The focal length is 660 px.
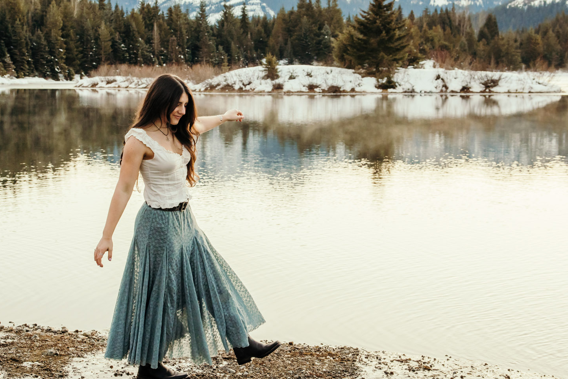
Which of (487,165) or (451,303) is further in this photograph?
(487,165)

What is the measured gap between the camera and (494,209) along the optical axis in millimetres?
11460

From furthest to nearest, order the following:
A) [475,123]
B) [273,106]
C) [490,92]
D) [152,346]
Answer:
[490,92] → [273,106] → [475,123] → [152,346]

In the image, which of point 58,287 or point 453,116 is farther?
point 453,116

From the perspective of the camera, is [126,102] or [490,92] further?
[490,92]

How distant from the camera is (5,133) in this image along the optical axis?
73.4 feet

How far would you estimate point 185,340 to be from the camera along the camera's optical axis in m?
4.69

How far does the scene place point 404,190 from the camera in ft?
43.1

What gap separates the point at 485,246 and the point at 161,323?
19.1 ft

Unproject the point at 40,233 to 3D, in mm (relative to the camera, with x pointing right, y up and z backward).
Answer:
(-3519, -640, -9298)

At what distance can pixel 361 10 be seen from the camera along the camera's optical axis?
195 feet

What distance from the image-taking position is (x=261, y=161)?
16.9 meters

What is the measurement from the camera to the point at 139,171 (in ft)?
14.8

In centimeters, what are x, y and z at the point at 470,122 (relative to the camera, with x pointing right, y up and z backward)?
(809, 293, -2905)

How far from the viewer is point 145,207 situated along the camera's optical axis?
4.54 meters

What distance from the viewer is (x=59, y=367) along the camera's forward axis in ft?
15.7

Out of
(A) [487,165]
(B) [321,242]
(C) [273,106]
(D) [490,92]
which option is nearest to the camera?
(B) [321,242]

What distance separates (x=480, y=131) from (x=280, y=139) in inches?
315

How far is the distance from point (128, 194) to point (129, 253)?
41 cm

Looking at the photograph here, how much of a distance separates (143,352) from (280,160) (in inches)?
501

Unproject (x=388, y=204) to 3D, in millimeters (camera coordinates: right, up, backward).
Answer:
(1828, -260, -11751)

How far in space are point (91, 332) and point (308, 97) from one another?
181ft

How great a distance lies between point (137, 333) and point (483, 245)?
5981mm
